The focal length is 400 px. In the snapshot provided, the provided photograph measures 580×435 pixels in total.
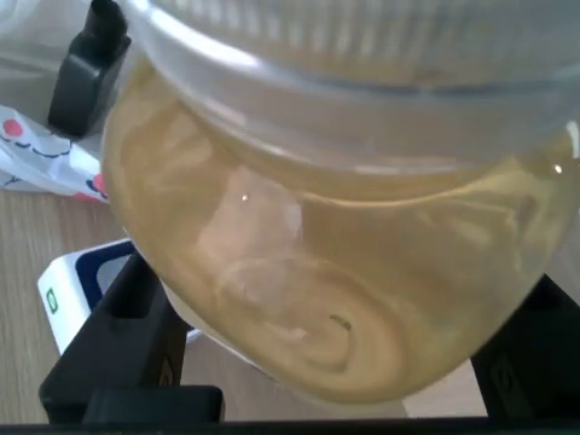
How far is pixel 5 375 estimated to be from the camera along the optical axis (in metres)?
0.28

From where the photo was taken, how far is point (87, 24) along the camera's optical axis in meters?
0.33

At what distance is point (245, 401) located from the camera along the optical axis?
37.8cm

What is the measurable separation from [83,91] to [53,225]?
122 millimetres

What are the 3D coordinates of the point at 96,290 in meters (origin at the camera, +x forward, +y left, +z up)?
(0.285, 0.142, -0.054)

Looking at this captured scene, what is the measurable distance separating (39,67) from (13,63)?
0.077ft

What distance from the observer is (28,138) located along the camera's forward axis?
307 mm

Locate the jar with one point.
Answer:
(342, 230)

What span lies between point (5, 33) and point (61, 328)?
270 mm

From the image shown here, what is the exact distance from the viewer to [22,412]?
274mm

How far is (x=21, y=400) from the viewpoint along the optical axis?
0.28m

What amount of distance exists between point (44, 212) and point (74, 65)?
129 millimetres

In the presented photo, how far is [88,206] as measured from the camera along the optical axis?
1.212 ft

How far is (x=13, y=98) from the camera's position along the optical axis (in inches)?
14.39

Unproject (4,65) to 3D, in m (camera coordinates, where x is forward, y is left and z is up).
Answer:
(0.360, 0.268, 0.142)
